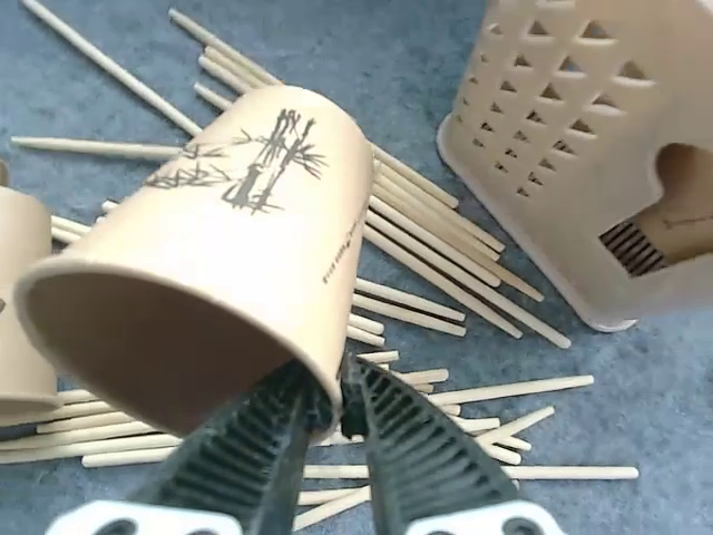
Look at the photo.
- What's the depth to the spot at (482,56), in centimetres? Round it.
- 19 centimetres
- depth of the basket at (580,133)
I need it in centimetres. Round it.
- 18 centimetres
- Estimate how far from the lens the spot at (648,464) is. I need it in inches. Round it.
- 10 inches
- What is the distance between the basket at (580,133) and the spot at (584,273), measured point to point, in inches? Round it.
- 3 inches
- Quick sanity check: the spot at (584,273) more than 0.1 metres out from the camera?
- Yes
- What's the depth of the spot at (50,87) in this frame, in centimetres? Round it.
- 27 centimetres
